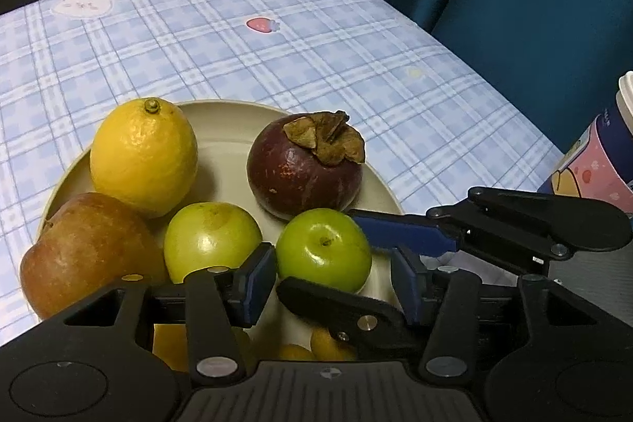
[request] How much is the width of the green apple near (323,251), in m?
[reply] It's about 0.038 metres across.
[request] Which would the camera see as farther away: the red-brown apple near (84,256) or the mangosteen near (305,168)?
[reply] My answer is the mangosteen.
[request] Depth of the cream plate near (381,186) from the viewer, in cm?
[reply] That's 21.7 centimetres.
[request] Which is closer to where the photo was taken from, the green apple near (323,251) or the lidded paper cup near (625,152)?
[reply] Should be the green apple.
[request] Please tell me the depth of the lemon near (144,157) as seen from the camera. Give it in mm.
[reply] I'd say 143 millimetres.
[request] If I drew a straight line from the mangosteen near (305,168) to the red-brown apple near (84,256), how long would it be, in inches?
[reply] Estimated: 3.9 inches.
